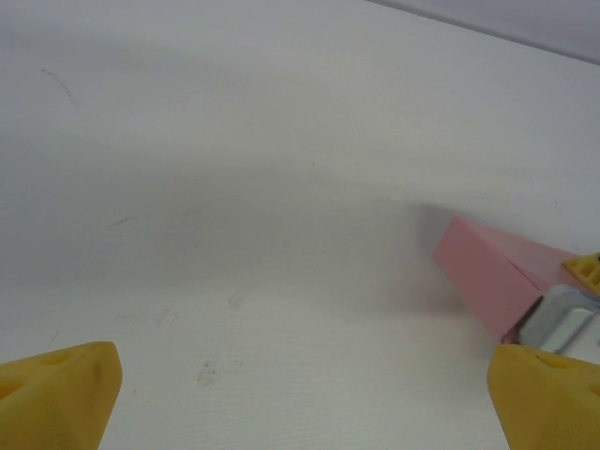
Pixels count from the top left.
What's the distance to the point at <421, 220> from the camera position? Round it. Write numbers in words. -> thirty-five centimetres
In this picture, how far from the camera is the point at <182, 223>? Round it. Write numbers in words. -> twenty-eight centimetres
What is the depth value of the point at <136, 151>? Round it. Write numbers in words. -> twenty-nine centimetres
